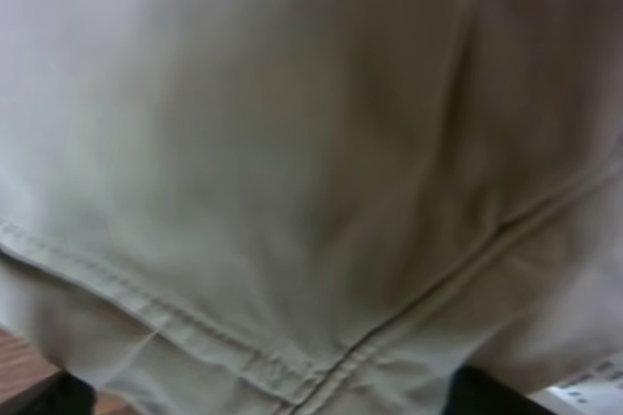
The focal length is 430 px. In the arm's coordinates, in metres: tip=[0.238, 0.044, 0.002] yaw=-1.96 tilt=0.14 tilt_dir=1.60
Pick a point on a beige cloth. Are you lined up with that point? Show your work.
Beige cloth: pixel (287, 202)
Where the gripper would land: (269, 383)
Gap right in the picture ≈ 0.003 m
Gap up in the picture ≈ 0.042 m
Picture right, in the arm's axes = (cos(yaw), sin(yaw)) = (cos(-1.96), sin(-1.96)) = (-0.379, -0.925)
Picture up, in the arm's axes = (-sin(yaw), cos(yaw)) = (0.925, -0.379)
Move = gap right · picture right + gap up · picture up = 0.003 · (-0.379, -0.925) + 0.042 · (0.925, -0.379) = (0.038, -0.019) m
Goal = tip + move = (0.238, 0.044) + (0.038, -0.019) = (0.276, 0.025) m
Length of the move = √(0.038² + (-0.019)²) = 0.042 m
Lined up (within 0.02 m)? 0.042 ≥ 0.02, so no
